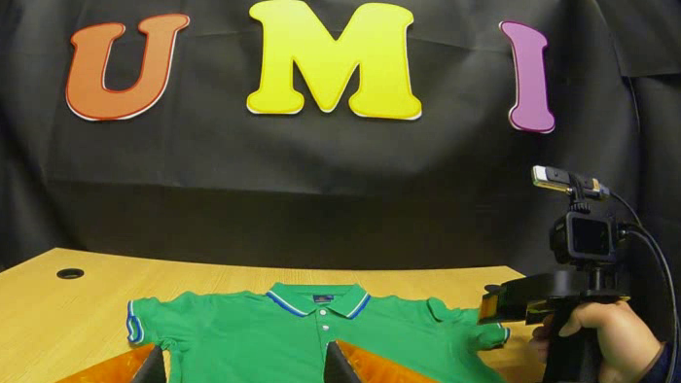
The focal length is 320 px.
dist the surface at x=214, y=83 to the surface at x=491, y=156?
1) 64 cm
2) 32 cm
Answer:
1
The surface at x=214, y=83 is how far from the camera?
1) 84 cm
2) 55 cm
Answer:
2
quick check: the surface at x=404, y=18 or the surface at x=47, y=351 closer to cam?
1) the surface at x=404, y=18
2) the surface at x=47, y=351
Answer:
2
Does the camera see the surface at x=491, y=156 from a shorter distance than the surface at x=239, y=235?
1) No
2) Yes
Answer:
1
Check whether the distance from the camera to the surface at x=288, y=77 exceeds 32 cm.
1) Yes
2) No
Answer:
1
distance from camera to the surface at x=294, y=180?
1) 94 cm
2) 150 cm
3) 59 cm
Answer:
3
